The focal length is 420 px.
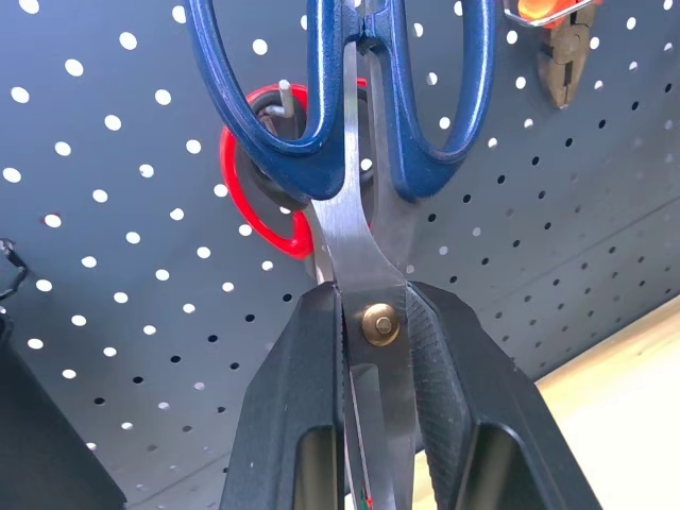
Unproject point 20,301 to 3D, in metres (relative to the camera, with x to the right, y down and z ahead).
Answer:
(-0.154, 0.021, 0.200)

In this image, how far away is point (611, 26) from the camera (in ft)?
0.72

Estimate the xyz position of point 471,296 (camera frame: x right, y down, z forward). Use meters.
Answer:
(0.087, 0.026, 0.278)

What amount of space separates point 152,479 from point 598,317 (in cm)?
34.7

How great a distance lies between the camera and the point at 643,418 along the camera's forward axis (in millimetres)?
284

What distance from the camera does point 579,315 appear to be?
1.041 ft

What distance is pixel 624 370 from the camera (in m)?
0.32

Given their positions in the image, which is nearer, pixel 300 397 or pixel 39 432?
pixel 300 397

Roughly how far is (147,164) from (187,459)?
19.9cm

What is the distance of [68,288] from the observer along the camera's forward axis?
7.98 inches

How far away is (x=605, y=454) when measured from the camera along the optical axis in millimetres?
274

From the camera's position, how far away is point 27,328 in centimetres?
20.7

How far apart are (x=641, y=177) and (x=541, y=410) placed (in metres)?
0.28

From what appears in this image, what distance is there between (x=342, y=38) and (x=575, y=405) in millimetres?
321

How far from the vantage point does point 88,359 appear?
0.22 meters

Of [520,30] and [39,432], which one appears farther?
[520,30]

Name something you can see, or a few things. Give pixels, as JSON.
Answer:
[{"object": "red scissors", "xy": [255, 202]}]

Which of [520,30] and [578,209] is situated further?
[578,209]
